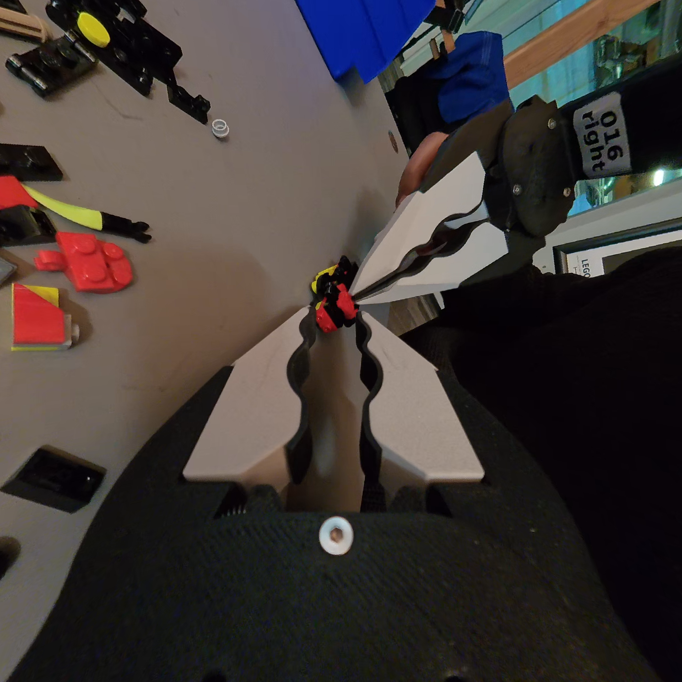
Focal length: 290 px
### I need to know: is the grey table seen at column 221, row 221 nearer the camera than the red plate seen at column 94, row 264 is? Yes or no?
no

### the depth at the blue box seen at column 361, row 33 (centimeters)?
approx. 25.3 centimeters

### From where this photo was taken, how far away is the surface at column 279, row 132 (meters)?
approx. 0.186 meters

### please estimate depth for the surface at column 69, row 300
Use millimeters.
approx. 80 millimeters

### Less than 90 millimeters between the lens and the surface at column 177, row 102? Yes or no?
no

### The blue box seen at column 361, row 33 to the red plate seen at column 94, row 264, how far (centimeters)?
approx. 31.7 centimeters

